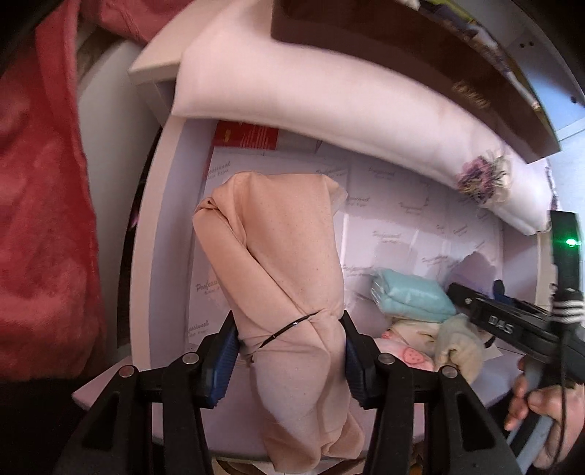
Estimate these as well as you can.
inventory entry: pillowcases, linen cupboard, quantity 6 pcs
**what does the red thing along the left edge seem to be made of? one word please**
fabric

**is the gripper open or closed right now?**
it looks mostly closed, with its jaws pinching a peach cloth.

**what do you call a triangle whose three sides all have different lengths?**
a scalene triangle

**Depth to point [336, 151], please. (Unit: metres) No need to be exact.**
0.21m.

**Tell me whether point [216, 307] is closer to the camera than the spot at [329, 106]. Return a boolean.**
False

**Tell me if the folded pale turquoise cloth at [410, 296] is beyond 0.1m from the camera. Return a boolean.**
True

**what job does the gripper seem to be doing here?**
handling cloth items in a drawer

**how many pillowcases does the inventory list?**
the inventory lists 6 pcs of pillowcases.

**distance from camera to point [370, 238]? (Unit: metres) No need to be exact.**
0.20m.

